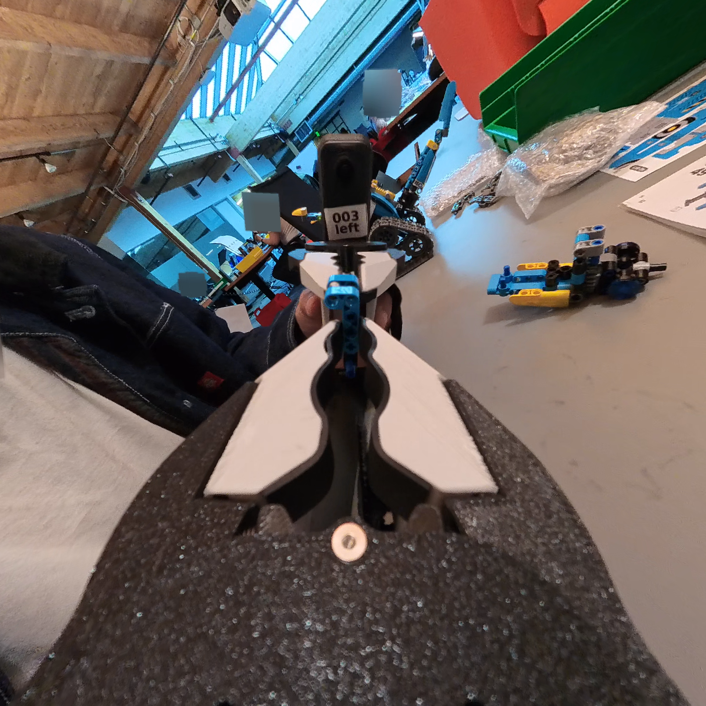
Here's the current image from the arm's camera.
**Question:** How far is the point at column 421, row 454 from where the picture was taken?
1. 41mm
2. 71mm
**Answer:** 2.

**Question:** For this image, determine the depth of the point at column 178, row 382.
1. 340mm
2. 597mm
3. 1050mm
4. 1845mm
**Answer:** 1.

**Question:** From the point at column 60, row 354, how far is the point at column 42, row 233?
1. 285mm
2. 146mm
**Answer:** 2.

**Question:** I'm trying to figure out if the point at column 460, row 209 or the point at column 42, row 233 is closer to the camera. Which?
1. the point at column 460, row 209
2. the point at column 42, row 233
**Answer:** 2.

